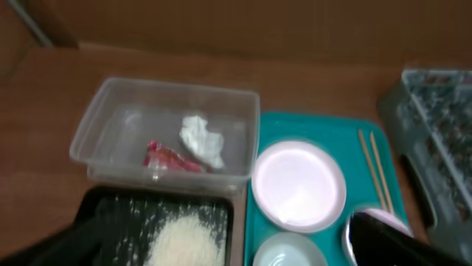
(1) Is the tool tip left of the white tissue wad? Answer yes or no.
Solution: No
(2) In the photo, does the red snack wrapper appear to the left of the hand? Answer yes or no.
Solution: Yes
